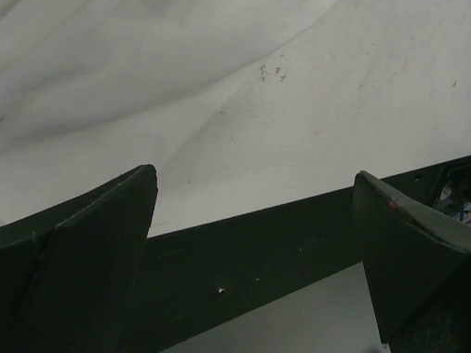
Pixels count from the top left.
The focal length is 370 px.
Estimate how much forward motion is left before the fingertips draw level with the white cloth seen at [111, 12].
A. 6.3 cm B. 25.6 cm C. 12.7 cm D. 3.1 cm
A. 6.3 cm
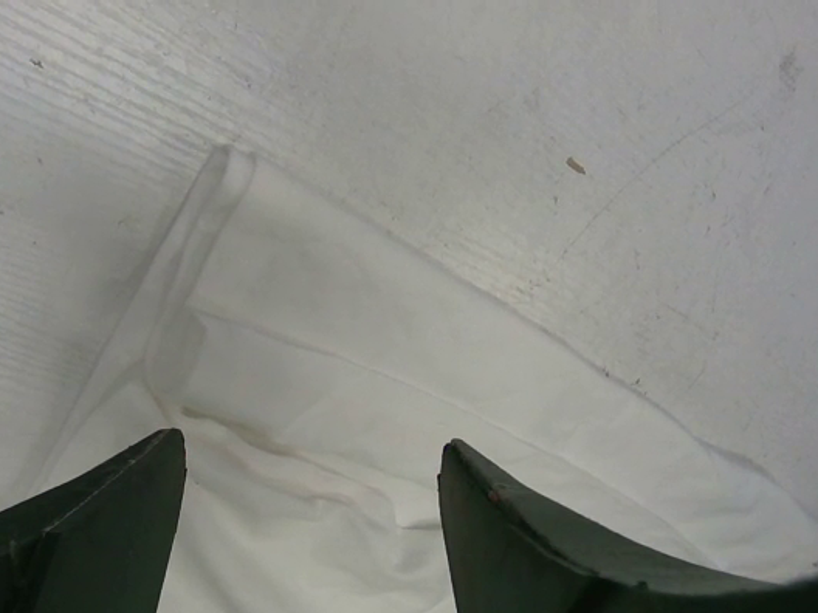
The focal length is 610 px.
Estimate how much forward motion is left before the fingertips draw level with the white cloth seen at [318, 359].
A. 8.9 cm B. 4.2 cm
A. 8.9 cm
